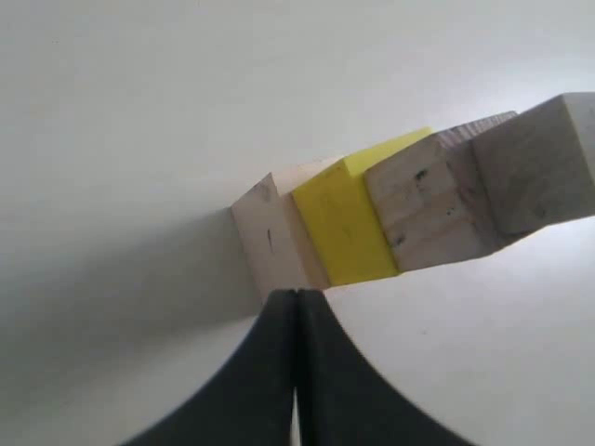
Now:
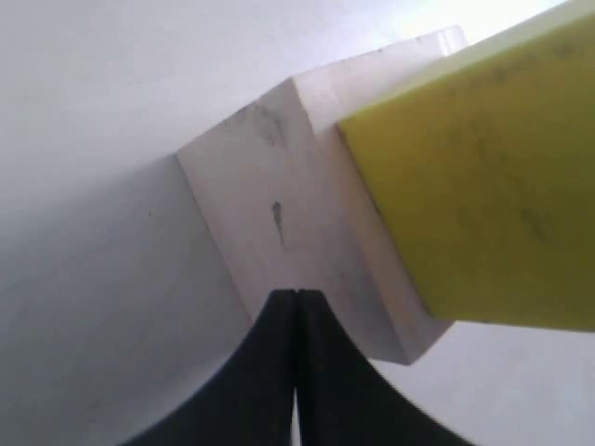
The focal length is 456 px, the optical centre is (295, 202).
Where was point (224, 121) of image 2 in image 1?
[249, 190]
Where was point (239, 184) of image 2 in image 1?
[255, 221]
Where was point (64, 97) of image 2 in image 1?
[180, 177]
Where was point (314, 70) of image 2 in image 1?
[282, 169]
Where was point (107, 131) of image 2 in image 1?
[198, 194]
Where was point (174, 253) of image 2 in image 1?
[224, 258]
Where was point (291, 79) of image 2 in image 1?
[270, 172]
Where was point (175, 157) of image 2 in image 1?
[229, 209]
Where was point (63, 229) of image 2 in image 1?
[173, 239]
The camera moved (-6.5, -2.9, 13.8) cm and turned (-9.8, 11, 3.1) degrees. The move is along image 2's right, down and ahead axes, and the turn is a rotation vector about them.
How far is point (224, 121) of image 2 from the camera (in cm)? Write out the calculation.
Same point in image 1: (249, 190)
Lens distortion: small
With the camera's turn undone = (249, 190) rotated by (9.8, -11, -3.1) degrees = (153, 114)
Disparity in x = 153 - 224 = -71 px
Pixels from centre = 153 - 295 = -142 px
Depth = (focal length × move right - pixels from centre × move ahead) / disparity = (456 × (-6.5) - (-142) × 13.8) / (-71) = (-2964 - (-1959.6)) / (-71) = -1004.4 / (-71) = 14.1 cm
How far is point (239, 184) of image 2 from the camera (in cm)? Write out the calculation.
Same point in image 1: (255, 221)
Lens distortion: small
With the camera's turn undone = (255, 221) rotated by (9.8, -11, -3.1) degrees = (162, 146)
Disparity in x = 162 - 239 = -77 px
Pixels from centre = 162 - 295 = -133 px
Depth = (focal length × move right - pixels from centre × move ahead) / disparity = (456 × (-6.5) - (-133) × 13.8) / (-77) = (-2964 - (-1835.4)) / (-77) = -1128.6 / (-77) = 14.7 cm
